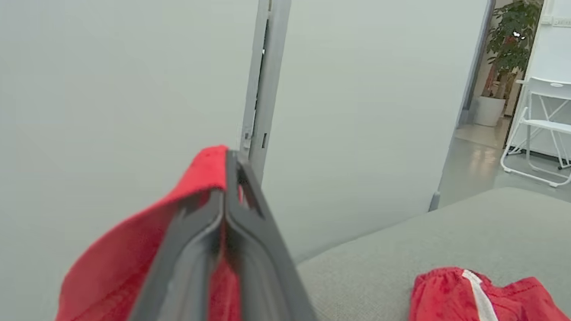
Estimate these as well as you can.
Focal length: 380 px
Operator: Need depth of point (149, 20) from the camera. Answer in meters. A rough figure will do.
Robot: 0.59 m
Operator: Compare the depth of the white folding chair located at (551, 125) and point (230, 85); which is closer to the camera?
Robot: point (230, 85)
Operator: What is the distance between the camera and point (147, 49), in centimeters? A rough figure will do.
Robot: 61 cm
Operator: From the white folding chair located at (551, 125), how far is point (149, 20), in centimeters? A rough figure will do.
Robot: 351 cm
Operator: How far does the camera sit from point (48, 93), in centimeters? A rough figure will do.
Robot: 52 cm
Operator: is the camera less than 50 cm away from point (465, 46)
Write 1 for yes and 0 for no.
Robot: 0
